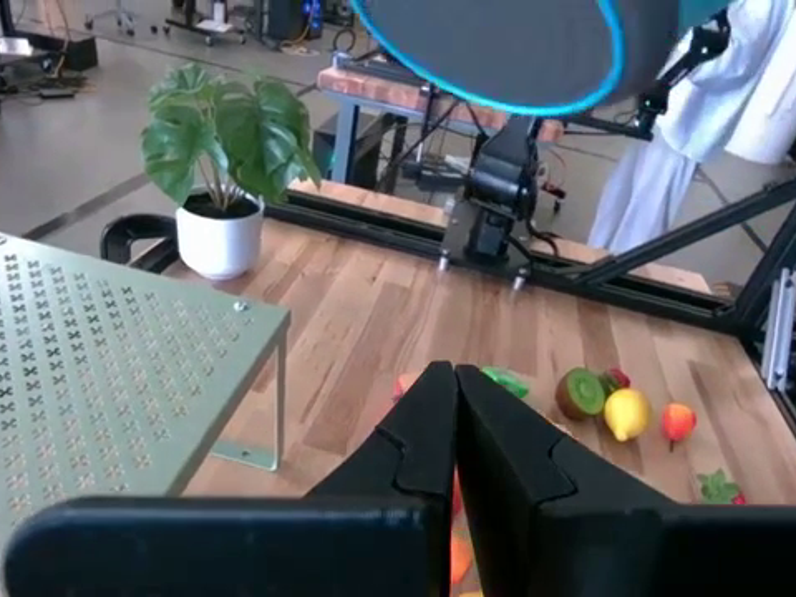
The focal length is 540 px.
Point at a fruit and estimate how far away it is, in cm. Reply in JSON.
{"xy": [626, 412], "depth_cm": 51.2}
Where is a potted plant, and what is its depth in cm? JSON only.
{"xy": [228, 131], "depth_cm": 49.5}
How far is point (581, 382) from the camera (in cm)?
53.3
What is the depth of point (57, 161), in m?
3.101
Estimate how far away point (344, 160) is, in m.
1.935
